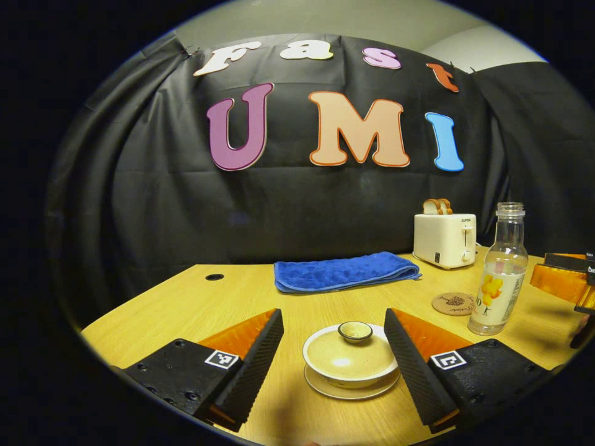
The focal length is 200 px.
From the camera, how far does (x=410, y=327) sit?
0.094 m

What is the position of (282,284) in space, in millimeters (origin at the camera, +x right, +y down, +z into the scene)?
(-34, 139, 384)

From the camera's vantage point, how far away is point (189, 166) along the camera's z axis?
0.582 m

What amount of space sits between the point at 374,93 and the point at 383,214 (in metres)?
0.497

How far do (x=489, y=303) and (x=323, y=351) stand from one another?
187 mm

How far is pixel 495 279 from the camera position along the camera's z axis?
11.9 centimetres

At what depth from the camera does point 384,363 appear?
94 millimetres

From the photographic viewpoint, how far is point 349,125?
532 millimetres

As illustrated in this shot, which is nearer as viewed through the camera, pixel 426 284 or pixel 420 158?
pixel 426 284

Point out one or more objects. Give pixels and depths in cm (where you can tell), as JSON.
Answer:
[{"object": "clear uncapped water bottle", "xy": [499, 272]}, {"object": "folded blue towel", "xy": [344, 271], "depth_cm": 42.0}, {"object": "cream lidded teacup", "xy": [350, 357], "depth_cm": 10.9}, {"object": "white toaster", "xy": [445, 238], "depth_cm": 37.0}, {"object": "table", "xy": [230, 297], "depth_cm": 36.1}, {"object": "round cork coaster", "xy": [453, 303], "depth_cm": 21.3}]

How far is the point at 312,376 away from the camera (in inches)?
4.54

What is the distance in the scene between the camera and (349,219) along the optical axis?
0.584 meters

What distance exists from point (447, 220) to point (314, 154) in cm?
41.8

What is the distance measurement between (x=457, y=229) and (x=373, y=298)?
276mm

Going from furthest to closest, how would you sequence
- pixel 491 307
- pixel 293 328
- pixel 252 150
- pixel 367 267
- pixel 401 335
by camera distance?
1. pixel 252 150
2. pixel 367 267
3. pixel 293 328
4. pixel 491 307
5. pixel 401 335

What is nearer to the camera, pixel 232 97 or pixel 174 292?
pixel 174 292

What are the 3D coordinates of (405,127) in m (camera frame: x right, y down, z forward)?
(0.343, -0.372, 0.525)

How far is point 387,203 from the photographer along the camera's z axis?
1.853 ft
